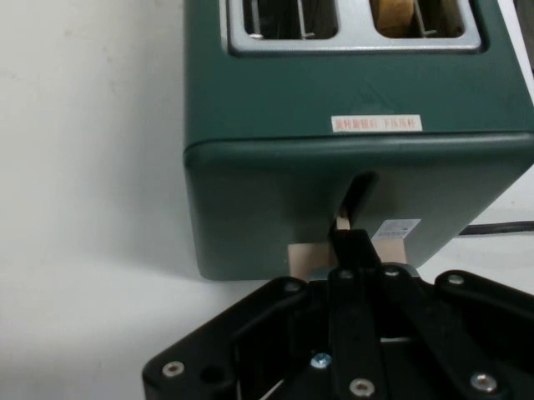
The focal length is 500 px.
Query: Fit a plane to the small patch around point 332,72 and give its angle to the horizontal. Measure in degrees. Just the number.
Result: 0
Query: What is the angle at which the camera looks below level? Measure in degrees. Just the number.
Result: 65
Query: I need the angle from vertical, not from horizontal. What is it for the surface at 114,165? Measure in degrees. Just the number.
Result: 90
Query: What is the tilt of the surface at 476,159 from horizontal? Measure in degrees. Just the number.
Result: 70
